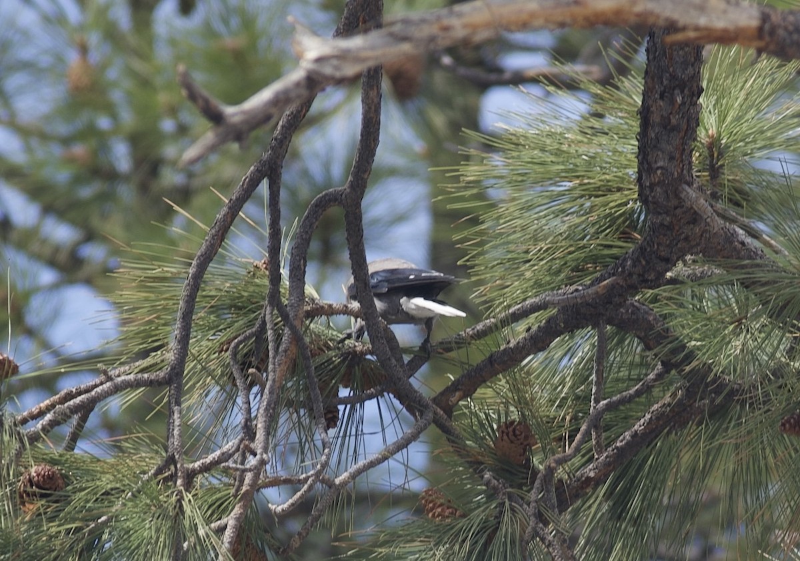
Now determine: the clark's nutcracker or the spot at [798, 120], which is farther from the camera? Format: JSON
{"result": "clark's nutcracker"}
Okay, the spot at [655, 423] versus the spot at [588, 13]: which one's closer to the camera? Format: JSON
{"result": "spot at [588, 13]"}
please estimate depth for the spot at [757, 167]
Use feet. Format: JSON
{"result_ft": 7.3}
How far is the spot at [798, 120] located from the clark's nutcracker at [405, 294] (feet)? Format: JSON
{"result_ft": 2.5}
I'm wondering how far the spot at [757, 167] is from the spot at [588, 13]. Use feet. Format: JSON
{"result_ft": 2.5}
